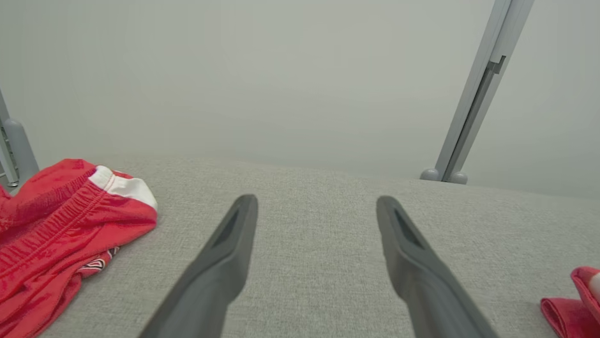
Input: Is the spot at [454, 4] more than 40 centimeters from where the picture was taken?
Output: Yes.
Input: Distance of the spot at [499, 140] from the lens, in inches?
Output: Roughly 26 inches.
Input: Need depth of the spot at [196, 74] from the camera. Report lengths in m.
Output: Roughly 0.65 meters.
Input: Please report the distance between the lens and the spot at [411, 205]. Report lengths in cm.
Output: Roughly 35 centimeters.
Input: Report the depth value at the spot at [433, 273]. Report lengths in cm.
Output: Roughly 7 centimeters.
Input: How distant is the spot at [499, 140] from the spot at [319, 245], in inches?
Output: Roughly 23 inches.
